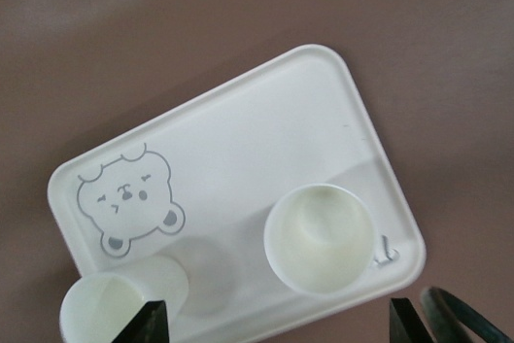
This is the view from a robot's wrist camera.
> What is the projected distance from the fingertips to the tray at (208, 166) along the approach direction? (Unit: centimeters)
~18.3cm
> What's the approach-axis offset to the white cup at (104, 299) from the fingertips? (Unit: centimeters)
~11.5cm
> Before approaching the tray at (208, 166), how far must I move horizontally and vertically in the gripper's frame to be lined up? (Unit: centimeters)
left 7.2cm, then up 4.0cm
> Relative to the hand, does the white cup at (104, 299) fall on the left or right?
left
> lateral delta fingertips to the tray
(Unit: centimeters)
left 7.2cm
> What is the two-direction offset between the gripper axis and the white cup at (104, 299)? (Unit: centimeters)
left 13.8cm, then down 5.4cm
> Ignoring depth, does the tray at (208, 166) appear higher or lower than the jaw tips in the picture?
higher
